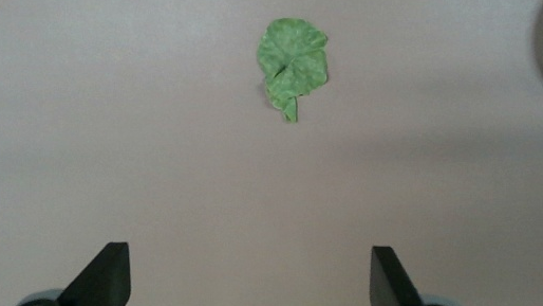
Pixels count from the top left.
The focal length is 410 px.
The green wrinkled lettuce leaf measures 9.2cm across.
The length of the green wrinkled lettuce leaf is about 14.7cm.
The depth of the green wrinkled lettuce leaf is 58.3cm.
